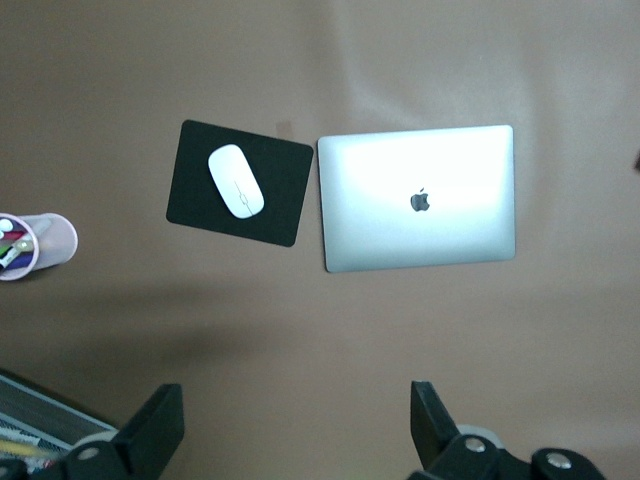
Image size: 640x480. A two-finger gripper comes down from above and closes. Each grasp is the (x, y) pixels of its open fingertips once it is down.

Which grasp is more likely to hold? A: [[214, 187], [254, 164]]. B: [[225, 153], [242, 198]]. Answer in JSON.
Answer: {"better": "A", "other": "too_narrow"}

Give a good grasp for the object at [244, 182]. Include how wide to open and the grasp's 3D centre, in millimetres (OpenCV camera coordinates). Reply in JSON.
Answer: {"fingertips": [[214, 191], [259, 171]], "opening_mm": 77, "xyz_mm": [-133, -97, 600]}

